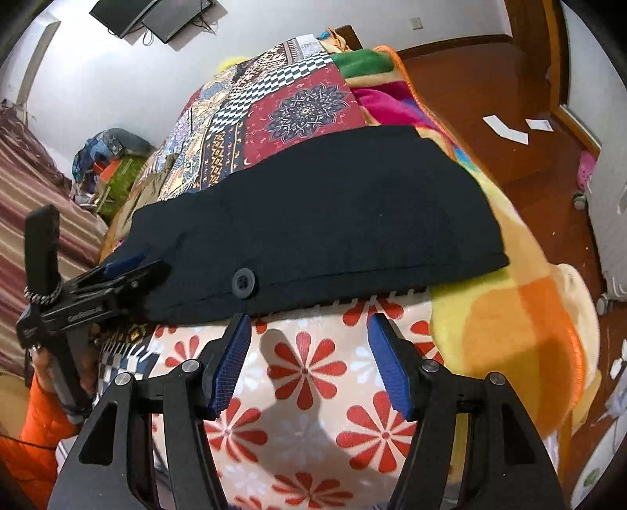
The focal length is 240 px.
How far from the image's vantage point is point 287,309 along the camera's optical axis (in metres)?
0.131

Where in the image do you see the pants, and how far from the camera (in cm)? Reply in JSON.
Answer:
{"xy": [314, 220], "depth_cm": 14.6}

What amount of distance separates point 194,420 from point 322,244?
10.6cm

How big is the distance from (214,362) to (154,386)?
0.083 ft

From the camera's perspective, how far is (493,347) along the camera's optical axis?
82 mm

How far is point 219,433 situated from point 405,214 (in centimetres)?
15.6

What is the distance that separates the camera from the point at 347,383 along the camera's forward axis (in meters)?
0.102

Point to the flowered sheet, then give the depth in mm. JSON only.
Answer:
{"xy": [306, 385], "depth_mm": 109}

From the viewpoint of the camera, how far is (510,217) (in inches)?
4.49

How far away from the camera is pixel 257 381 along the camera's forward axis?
0.118m

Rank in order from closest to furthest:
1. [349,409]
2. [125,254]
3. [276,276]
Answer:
[349,409], [276,276], [125,254]

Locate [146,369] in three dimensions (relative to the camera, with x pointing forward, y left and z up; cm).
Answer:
(13.2, 11.1, -7.6)

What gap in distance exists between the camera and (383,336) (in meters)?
0.091

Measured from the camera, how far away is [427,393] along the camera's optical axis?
6.3cm

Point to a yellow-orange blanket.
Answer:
(510, 322)

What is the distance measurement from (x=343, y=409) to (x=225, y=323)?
0.297 feet

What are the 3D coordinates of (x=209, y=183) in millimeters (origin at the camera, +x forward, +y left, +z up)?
(314, 134, 109)

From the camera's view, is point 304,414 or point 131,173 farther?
point 131,173

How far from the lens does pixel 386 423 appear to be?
8.4 centimetres
